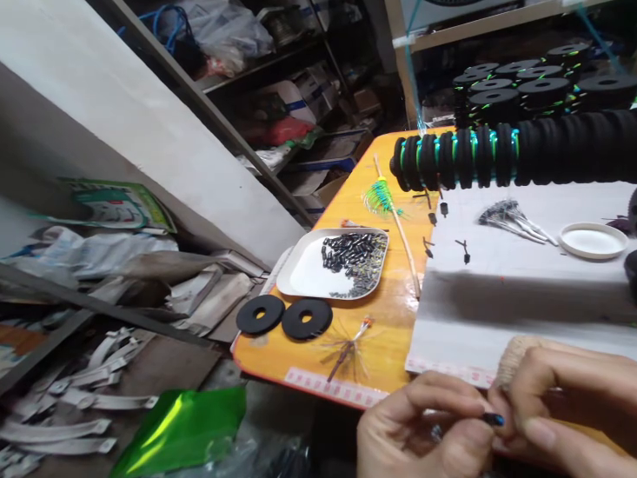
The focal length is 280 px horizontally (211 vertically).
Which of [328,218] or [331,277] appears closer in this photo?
[331,277]

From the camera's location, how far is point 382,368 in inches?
10.52

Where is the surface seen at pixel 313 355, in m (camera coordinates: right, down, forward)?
(-0.002, 0.154, 0.305)

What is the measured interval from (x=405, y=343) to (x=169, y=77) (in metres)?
0.948

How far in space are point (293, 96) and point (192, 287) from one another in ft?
3.530

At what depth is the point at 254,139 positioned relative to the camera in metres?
1.137

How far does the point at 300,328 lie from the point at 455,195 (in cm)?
30.0

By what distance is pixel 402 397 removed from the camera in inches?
7.07

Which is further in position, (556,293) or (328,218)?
(328,218)

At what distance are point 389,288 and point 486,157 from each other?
210mm

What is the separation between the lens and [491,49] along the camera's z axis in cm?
65.1

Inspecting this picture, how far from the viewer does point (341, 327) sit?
1.032 feet

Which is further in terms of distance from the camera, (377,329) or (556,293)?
(377,329)

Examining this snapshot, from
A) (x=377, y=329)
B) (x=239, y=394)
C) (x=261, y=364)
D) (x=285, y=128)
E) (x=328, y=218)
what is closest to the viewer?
(x=377, y=329)

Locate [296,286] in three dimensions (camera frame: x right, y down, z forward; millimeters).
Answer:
(-26, 79, 381)

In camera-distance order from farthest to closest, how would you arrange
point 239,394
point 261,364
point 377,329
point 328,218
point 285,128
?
point 285,128
point 239,394
point 328,218
point 261,364
point 377,329

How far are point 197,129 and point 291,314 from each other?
74.5 centimetres

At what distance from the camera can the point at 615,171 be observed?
15.7 centimetres

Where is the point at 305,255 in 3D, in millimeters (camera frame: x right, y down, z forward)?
(-17, 30, 414)

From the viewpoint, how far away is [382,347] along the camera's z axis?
28.1 cm

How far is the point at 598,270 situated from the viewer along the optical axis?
231 millimetres

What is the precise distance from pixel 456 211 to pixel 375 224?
119mm

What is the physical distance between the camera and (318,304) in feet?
1.098
